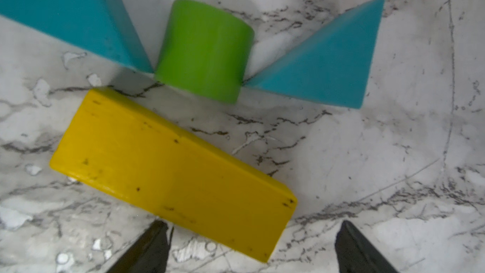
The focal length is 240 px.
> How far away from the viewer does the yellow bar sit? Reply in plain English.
Judging by eye, the yellow bar is 8.3 cm from the camera.
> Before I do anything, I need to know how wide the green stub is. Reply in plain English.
Side to side, the width of the green stub is about 3.2 cm.
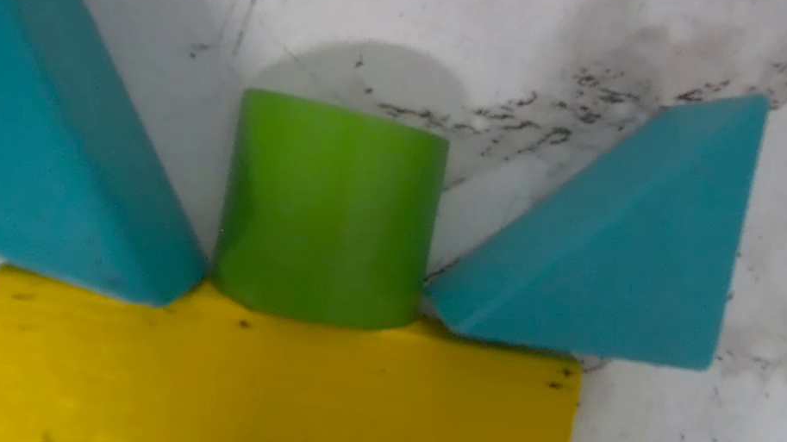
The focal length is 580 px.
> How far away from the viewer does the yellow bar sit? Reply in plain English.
Judging by eye, the yellow bar is 8.4 cm from the camera.
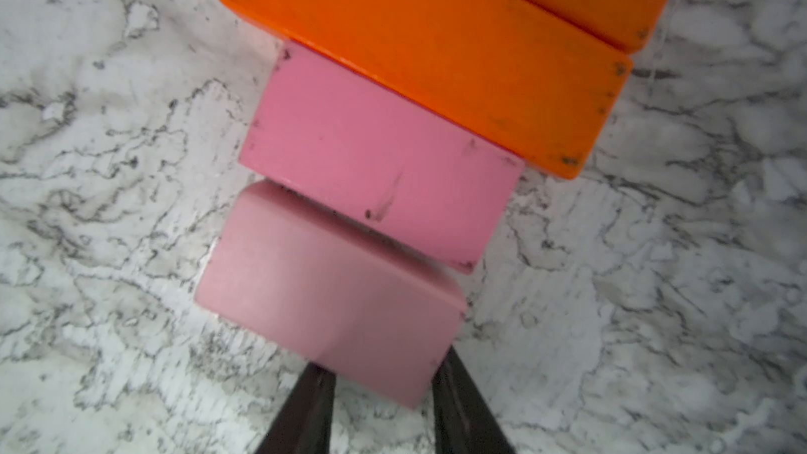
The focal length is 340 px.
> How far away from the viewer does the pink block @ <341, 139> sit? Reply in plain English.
Judging by eye, the pink block @ <341, 139> is 7.6 cm from the camera.
